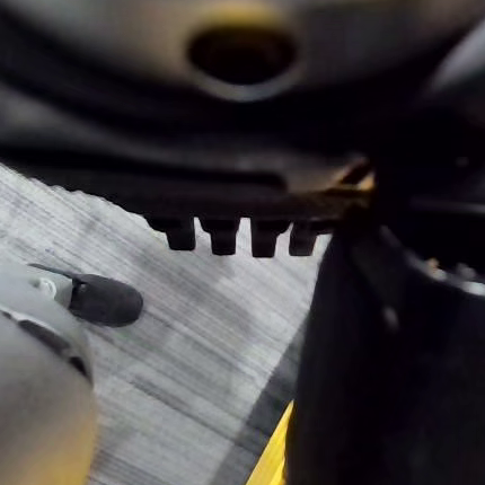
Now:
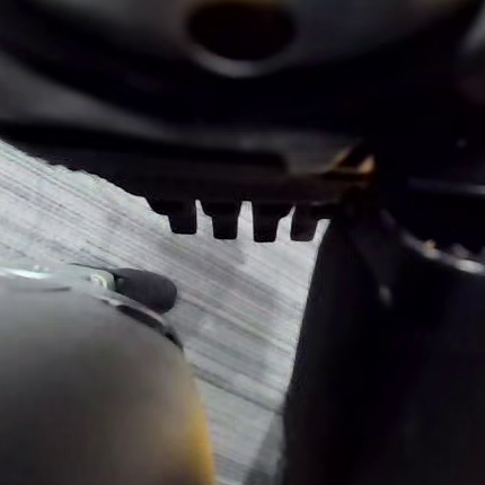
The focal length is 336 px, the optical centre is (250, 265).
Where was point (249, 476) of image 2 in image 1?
out of view
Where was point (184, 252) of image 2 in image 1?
[156, 264]
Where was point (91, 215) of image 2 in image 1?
[62, 216]
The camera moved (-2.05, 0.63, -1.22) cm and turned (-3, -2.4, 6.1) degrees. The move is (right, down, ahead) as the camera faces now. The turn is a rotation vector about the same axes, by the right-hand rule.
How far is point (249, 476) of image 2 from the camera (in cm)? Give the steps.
Same point in image 1: out of view, so can't triangulate
Estimated depth ≈ 58.6 cm
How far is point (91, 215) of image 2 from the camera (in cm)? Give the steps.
Same point in image 1: (62, 216)
Lens distortion: small
With the camera's turn undone = (62, 216) rotated by (3, 2.4, -6.1) degrees = (74, 219)
Parallax in x = 74 - 91 = -17 px
Pixels from centre = 74 - 250 = -176 px
Depth = (focal length × move right - pixels from centre × move ahead) / parallax = (336 × (-2.05) - (-176) × (-1.22)) / (-17) = (-688.8 - 214.72) / (-17) = -903.52 / (-17) = 53.1 cm
